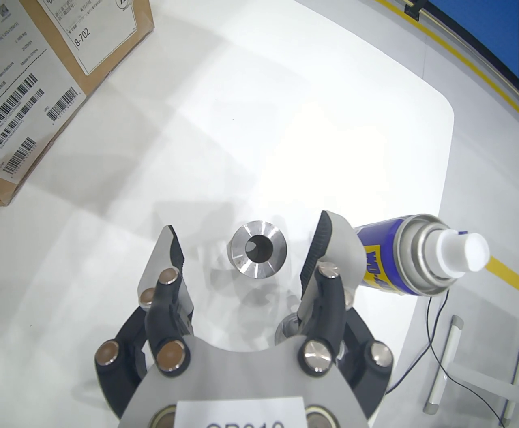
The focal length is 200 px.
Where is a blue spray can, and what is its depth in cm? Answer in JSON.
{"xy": [404, 259], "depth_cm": 9.6}
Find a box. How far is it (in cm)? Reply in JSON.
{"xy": [61, 80], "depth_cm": 14.0}
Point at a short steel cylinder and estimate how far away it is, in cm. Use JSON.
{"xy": [256, 249], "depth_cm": 13.5}
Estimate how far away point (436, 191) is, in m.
0.219
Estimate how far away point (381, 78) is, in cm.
23.6
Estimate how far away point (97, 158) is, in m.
0.171
